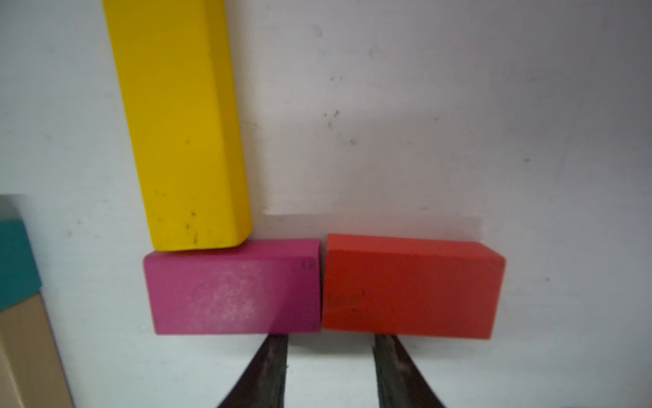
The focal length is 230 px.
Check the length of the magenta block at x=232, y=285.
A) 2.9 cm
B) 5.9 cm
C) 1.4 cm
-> B
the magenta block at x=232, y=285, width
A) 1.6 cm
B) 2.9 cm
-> B
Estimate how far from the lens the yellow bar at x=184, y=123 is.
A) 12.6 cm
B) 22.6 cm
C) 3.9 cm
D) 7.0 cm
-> D
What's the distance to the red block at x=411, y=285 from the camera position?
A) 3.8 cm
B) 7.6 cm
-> B
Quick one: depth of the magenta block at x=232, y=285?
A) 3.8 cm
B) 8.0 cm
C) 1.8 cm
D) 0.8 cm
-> B
